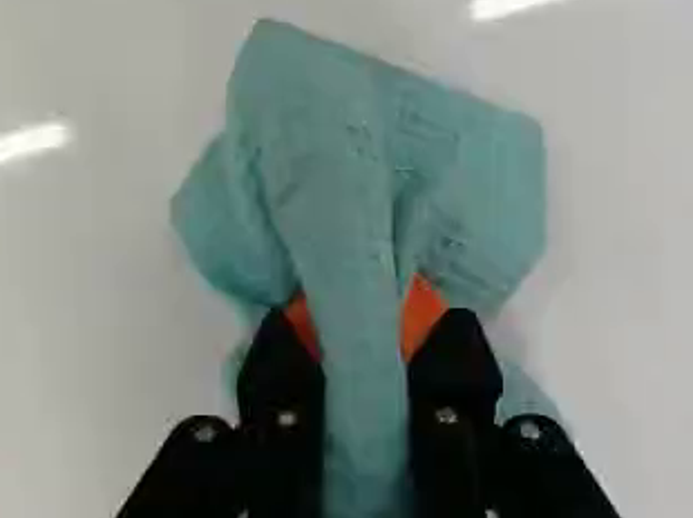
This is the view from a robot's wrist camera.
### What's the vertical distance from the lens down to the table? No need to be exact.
25 cm

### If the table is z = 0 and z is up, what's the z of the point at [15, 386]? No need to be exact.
0 cm

